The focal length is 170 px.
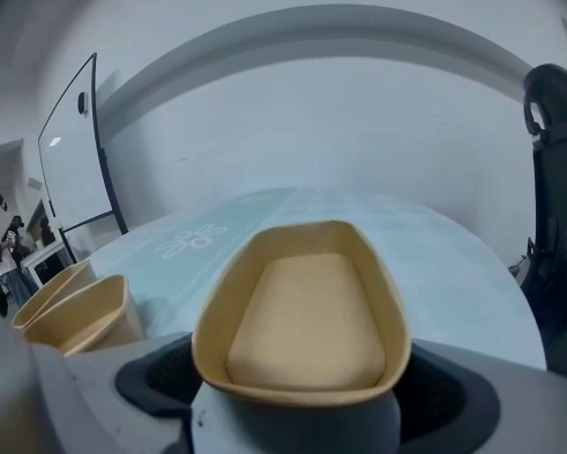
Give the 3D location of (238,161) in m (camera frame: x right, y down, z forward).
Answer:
(-0.220, -0.324, 0.838)

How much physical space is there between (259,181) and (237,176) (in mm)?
118

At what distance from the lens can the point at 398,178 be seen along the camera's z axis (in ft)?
2.331

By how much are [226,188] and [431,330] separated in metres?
0.946

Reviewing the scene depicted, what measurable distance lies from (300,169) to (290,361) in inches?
31.36

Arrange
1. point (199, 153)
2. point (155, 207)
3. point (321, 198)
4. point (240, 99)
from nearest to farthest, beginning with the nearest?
point (321, 198)
point (240, 99)
point (199, 153)
point (155, 207)

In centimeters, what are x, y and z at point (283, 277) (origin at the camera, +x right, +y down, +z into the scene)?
(0.0, 3.9, 13.1)

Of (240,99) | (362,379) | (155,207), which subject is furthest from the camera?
(155,207)

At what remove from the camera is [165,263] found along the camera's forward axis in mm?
269

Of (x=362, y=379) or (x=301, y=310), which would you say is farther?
(x=301, y=310)

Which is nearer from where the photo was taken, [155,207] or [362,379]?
[362,379]

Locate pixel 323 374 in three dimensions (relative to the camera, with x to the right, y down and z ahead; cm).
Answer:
(2.0, 7.7, 7.1)

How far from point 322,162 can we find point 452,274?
71.1 centimetres

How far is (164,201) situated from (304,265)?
117.2cm

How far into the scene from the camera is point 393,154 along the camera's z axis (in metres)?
0.682

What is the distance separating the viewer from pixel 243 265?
12.2 centimetres

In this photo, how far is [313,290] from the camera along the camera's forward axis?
0.118m

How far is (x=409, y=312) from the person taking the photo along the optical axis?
0.381ft

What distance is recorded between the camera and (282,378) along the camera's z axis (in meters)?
0.073

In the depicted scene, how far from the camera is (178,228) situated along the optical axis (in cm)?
47.5

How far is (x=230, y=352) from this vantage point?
0.296 ft

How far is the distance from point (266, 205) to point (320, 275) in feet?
1.460

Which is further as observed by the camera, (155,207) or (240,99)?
(155,207)
